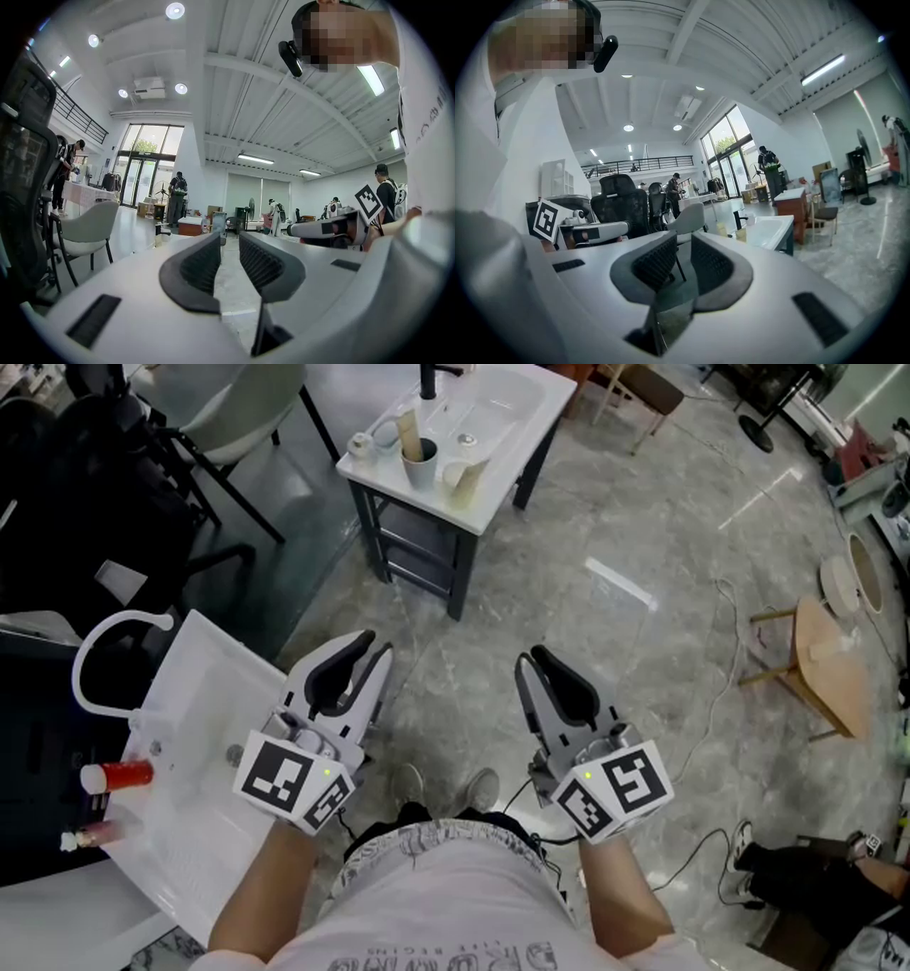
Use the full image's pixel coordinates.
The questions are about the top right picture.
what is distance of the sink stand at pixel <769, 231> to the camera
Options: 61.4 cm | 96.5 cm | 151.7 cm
61.4 cm

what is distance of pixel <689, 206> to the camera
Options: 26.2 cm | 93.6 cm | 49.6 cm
93.6 cm

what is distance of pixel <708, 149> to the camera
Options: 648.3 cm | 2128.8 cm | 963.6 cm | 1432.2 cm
648.3 cm

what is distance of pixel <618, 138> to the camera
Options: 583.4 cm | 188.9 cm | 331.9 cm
583.4 cm

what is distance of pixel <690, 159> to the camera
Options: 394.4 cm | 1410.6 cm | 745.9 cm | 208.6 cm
745.9 cm

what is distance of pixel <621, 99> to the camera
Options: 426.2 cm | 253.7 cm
426.2 cm

